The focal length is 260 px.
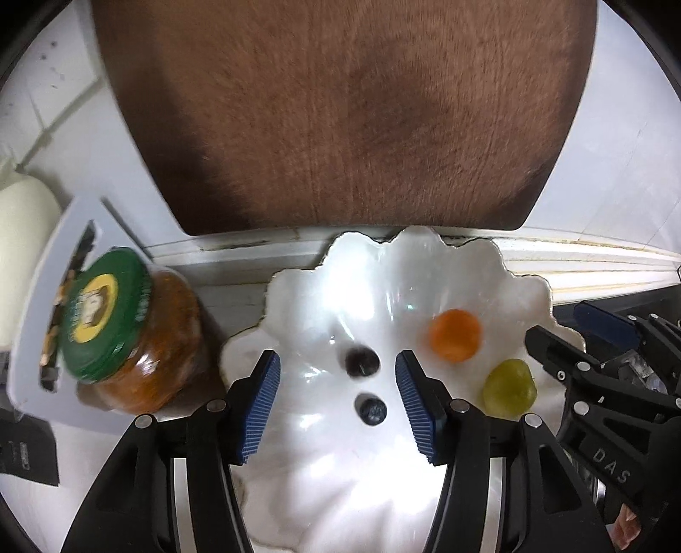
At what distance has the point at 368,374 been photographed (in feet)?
0.663

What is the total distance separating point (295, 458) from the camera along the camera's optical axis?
16.5 cm

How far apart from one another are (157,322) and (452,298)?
0.227 m

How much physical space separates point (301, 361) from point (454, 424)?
5.86 inches

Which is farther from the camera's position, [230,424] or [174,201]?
[174,201]

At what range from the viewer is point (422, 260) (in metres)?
0.214

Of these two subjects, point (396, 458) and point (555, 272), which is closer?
point (396, 458)

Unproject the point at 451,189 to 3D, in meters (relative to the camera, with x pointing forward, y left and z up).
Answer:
(0.144, -0.071, 0.062)

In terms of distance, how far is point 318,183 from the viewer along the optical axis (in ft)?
0.475

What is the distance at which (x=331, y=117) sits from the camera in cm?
10.9

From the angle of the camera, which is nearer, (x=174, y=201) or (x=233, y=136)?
(x=233, y=136)

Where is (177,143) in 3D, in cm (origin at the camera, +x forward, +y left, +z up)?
(11.1, 9.0, 8.3)

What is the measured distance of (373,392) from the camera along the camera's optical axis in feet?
0.650

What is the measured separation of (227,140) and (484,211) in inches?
6.62

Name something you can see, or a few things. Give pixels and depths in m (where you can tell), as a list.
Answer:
- green fruit (510, 387): 0.153 m
- blueberry (371, 409): 0.180 m
- white rack (33, 299)
- green lid (107, 315)
- dark plum (362, 362): 0.203 m
- white scalloped bowl (524, 294): 0.184 m

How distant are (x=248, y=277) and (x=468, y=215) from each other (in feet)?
0.691

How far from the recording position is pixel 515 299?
0.191 meters

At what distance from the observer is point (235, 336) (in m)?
0.163
